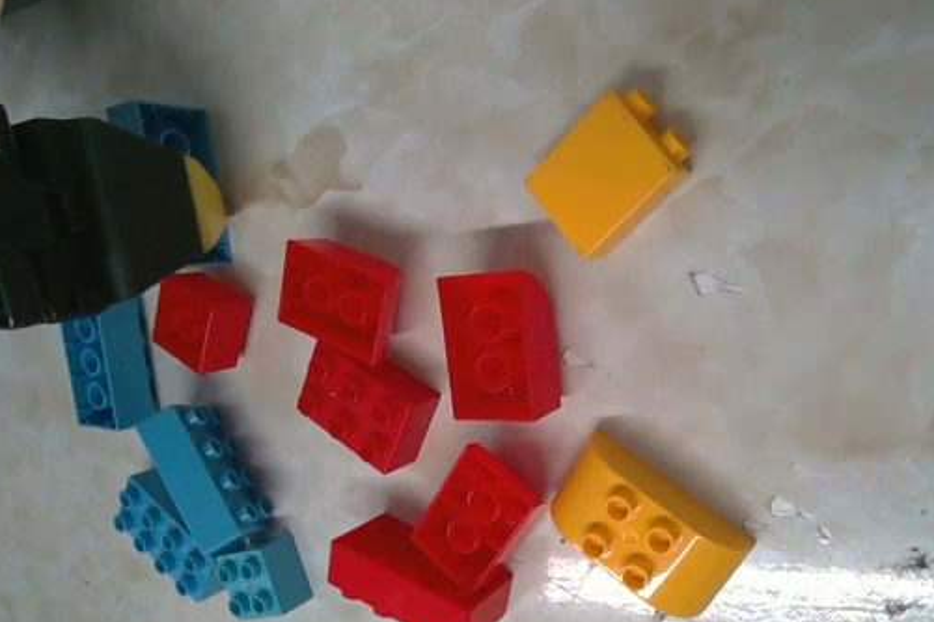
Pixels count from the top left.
### After exchanging the two side halves of this picture, would the left half contain the orange-yellow lego seen at (673, 552)?
yes

### Does moving the orange-yellow lego seen at (673, 552) to the image centre require decreasing its x-coordinate?
yes

### If you crop this photo from the bottom edge upward, is the orange-yellow lego seen at (673, 552) the last of the two to be cut away, compared with the yellow brick seen at (612, 170)?
no

### Measuring sideways from the yellow brick seen at (612, 170), which edge of the frame, left or right, could a ruler reach only in the longest distance?
left

